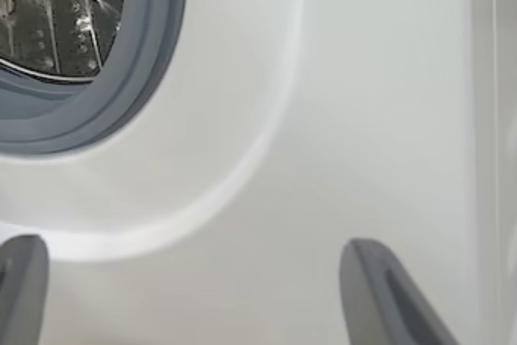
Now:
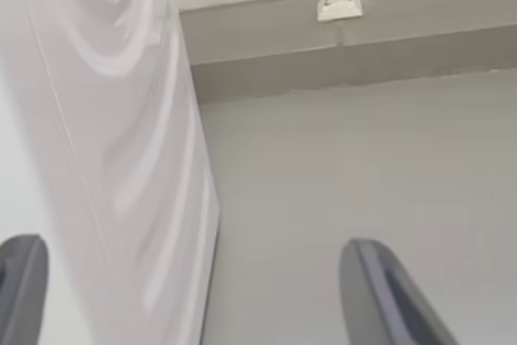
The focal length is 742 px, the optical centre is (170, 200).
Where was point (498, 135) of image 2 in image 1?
out of view
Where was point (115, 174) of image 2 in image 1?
[512, 101]
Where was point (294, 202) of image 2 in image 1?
out of view
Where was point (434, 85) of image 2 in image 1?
out of view
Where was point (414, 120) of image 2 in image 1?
out of view
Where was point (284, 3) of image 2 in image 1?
out of view
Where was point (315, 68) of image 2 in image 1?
out of view
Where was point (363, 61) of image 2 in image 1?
out of view
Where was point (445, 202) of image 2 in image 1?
out of view
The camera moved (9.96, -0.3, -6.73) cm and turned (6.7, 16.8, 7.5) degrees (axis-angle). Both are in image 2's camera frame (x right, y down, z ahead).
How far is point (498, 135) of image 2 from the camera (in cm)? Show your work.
In image 1: out of view, so can't triangulate
Depth ~ 98.5 cm
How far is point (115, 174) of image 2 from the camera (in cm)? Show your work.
In image 1: (512, 101)
Lens distortion: small
With the camera's turn undone = (512, 101) rotated by (-6.7, -16.8, -7.5) degrees = (263, 167)
Shift in x = 263 - 115 = 148 px
Pixels from centre = 263 - 170 = 93 px
Depth = (focal length * move right - pixels from centre * move ahead) / shift = (742 * 9.96 - 93 * (-6.73)) / 148 = (7390.32 - (-625.89)) / 148 = 8016.21 / 148 = 54.2 cm
